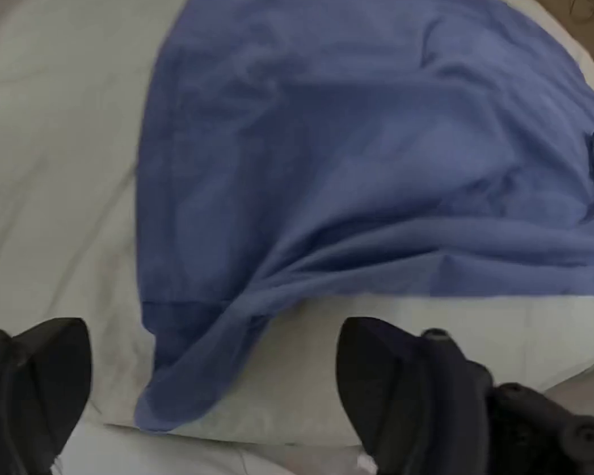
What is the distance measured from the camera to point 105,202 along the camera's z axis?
146mm

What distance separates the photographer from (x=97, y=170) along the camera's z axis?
153 mm

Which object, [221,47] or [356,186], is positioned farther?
[221,47]

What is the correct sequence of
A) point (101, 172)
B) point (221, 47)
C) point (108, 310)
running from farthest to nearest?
point (221, 47) → point (101, 172) → point (108, 310)

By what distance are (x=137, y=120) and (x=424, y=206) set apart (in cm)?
18.2

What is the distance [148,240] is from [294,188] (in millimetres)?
79

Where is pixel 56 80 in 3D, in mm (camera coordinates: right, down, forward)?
(-178, -116, 175)

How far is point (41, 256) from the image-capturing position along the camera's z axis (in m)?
0.125

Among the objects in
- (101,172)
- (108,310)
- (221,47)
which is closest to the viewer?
(108,310)

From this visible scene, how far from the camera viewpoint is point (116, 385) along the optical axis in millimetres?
115

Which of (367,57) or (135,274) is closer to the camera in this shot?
(135,274)

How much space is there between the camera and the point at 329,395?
0.456ft

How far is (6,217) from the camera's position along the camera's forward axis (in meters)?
0.127

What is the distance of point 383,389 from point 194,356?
75mm

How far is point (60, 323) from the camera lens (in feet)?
0.267

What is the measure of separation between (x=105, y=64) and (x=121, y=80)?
0.098 ft

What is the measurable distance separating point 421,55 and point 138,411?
0.334m

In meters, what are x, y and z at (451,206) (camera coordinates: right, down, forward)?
(0.098, -0.016, 0.192)

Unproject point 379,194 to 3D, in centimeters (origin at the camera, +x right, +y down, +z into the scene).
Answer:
(4.7, -2.2, 17.8)

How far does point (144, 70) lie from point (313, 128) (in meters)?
0.132

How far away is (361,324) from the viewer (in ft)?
0.349

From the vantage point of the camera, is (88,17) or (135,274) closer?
(135,274)

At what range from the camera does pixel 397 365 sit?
82mm
